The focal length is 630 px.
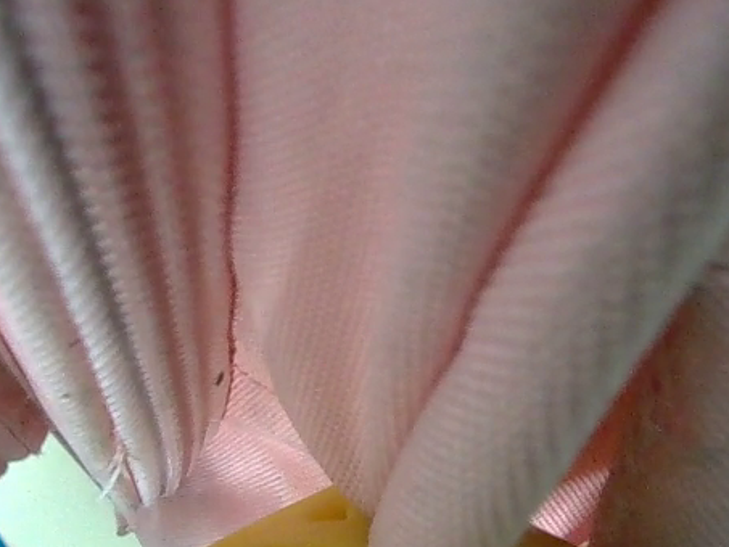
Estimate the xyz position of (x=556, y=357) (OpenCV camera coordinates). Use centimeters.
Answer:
(1.5, 0.7, 4.8)

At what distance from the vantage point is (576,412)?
0.162ft

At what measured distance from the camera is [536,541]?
2.83 inches

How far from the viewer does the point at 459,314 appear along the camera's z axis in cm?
5.6

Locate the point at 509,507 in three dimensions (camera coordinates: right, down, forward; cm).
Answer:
(1.2, 1.9, 5.1)

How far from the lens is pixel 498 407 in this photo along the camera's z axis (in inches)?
1.96

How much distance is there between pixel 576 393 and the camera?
4.9cm

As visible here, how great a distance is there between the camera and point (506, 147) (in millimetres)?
50

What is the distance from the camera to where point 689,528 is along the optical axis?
0.061 m

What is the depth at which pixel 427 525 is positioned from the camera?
54 mm

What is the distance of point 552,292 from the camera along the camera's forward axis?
0.157ft

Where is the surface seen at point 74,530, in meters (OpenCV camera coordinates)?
(-0.332, 0.295, 0.726)
